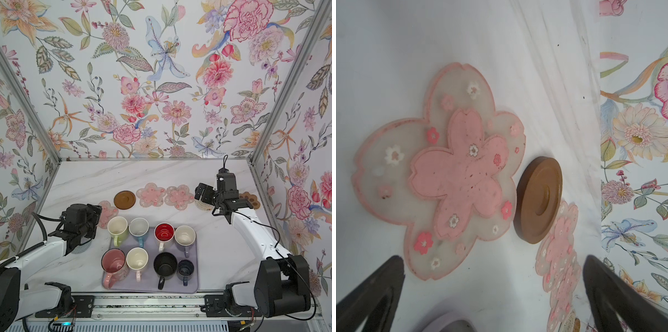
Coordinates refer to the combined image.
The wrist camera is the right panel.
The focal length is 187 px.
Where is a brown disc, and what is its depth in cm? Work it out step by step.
Position in the image: (539, 201)
Edges: (534, 243), (542, 157)
Size in pixels = √((542 − 534)² + (243 − 157)²) = 86 px
Real size ≈ 10.9 cm
Depth = focal length × real size / size in pixels = 187 × 10.9 / 86 = 23.7 cm
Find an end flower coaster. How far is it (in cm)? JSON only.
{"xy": [449, 175], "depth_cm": 14.4}
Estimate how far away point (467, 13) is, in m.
0.136
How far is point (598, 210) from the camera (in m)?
0.540
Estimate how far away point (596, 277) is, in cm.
8.5
